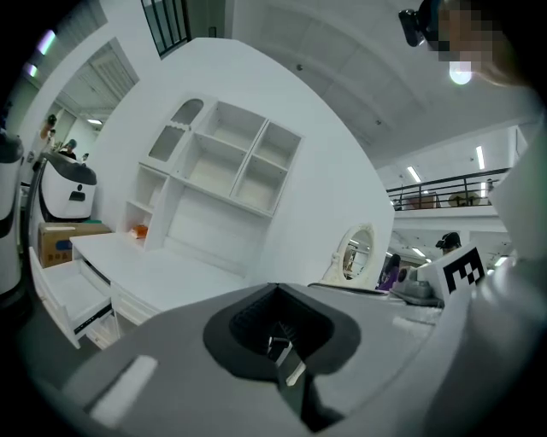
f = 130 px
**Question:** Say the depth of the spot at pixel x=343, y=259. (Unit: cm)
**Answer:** The spot at pixel x=343, y=259 sits about 111.6 cm away.

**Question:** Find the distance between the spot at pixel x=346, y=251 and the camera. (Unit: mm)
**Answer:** Somewhere near 1219 mm.

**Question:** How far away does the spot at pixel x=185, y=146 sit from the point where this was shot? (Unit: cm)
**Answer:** Roughly 63.9 cm from the viewpoint.

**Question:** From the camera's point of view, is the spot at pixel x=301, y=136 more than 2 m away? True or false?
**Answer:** false

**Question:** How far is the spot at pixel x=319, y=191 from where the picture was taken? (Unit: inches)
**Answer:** Roughly 43.9 in from the viewpoint.

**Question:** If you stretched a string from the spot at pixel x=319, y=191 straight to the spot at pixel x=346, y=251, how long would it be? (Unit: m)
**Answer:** That's roughly 0.684 m.

